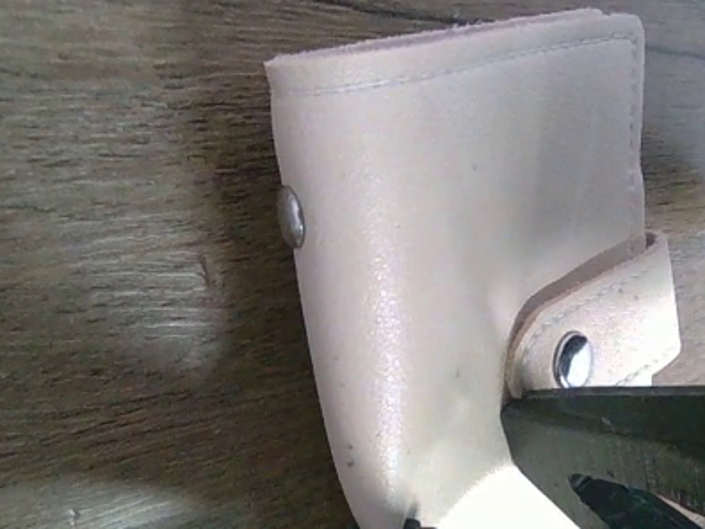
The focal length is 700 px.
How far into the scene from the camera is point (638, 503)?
9.8 cm

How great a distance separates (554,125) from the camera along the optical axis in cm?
10.2

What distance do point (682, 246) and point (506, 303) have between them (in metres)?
0.076

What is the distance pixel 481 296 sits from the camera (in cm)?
9.5

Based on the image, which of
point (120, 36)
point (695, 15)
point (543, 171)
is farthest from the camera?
point (695, 15)

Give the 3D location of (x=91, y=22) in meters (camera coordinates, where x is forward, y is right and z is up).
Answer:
(0.077, -0.028, 0.026)

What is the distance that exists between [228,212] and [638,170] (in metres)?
0.072

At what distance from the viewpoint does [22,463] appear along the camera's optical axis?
0.258 ft

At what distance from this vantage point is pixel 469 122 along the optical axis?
0.089 metres

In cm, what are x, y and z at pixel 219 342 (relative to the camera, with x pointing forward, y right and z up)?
(9.1, -1.7, -1.0)

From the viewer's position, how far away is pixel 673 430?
0.249ft

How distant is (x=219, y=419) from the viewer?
9.2 cm

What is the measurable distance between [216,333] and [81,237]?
0.021 m

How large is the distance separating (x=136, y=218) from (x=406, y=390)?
0.038 metres

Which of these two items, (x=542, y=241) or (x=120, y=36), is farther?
(x=542, y=241)

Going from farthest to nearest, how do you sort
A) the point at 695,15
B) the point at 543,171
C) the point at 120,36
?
the point at 695,15
the point at 543,171
the point at 120,36

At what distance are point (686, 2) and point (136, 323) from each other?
0.123 m

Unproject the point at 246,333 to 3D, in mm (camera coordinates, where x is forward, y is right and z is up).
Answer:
(93, -14, -9)

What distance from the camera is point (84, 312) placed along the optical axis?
81 millimetres

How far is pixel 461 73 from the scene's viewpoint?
87 mm

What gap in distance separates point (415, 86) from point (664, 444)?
49mm

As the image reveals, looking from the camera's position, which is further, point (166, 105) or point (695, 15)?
point (695, 15)
